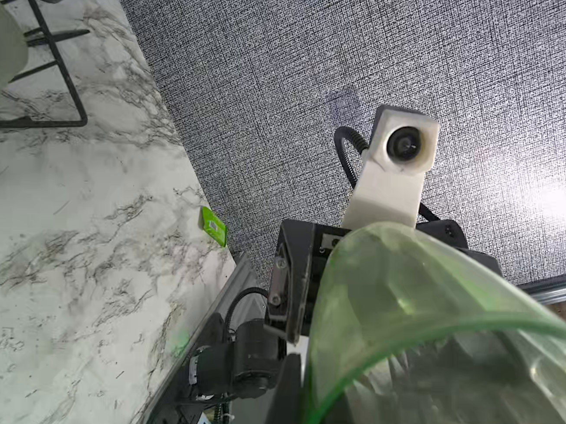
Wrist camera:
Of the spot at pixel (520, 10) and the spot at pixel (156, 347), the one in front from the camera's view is the spot at pixel (156, 347).
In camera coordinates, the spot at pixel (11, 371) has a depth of 0.263 m.
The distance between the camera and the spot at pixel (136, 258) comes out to 0.415 m.
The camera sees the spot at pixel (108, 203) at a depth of 0.395 m.
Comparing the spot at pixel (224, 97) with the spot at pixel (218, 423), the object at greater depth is the spot at pixel (224, 97).
